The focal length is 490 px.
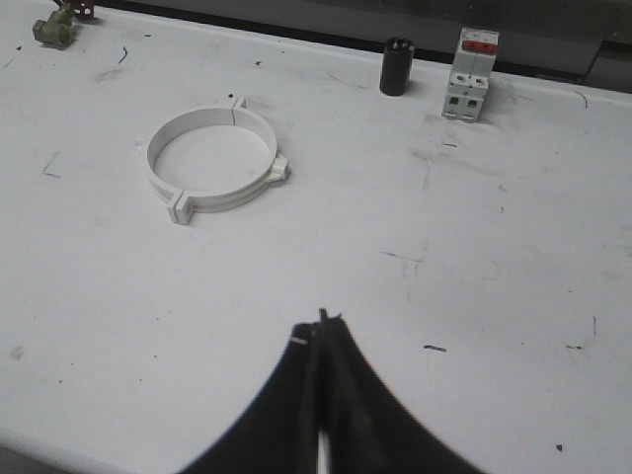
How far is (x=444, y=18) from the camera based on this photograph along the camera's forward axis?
52.6cm

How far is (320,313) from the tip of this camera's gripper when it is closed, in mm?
246

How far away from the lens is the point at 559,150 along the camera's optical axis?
0.469 m

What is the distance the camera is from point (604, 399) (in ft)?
1.057

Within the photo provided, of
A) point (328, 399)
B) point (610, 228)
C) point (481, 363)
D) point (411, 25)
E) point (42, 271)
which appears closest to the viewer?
point (328, 399)

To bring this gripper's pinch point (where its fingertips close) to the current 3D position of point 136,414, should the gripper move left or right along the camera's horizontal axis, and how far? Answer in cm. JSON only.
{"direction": "left", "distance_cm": 11.6}

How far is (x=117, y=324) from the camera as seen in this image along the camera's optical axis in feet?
1.164

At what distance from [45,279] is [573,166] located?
465 millimetres

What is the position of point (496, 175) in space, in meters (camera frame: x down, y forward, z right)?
(-0.046, 0.449, 0.168)

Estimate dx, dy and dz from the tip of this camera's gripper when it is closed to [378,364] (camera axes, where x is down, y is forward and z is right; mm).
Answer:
(64, 220, 42)

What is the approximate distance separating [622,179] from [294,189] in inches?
11.74

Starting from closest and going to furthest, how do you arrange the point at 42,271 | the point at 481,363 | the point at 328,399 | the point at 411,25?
the point at 328,399 < the point at 481,363 < the point at 42,271 < the point at 411,25

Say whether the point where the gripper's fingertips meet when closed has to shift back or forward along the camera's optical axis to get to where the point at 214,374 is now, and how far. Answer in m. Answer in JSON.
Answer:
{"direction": "forward", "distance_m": 0.215}

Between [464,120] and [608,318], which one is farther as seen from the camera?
[464,120]

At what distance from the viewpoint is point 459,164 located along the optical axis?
1.502 ft

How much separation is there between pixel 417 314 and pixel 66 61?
0.477 meters

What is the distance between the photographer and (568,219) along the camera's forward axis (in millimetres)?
417

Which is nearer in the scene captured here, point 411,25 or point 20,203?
point 20,203

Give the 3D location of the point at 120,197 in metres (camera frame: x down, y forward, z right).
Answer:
(-0.025, 0.432, -0.170)

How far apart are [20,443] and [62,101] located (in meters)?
0.347

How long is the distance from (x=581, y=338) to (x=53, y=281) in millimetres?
393

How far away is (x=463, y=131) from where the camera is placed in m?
0.485

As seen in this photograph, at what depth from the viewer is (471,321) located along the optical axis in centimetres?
35.7

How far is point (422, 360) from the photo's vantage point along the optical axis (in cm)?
33.8

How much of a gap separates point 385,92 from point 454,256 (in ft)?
0.700

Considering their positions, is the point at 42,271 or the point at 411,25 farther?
the point at 411,25

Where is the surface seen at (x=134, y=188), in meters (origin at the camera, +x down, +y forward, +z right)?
(-0.034, 0.439, -0.160)
